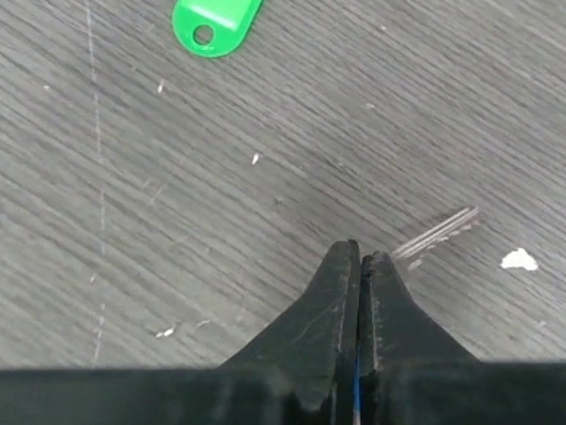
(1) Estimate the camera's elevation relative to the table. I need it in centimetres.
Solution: 18.4
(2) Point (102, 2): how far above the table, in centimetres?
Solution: 0.0
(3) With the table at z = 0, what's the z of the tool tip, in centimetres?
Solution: 3.5
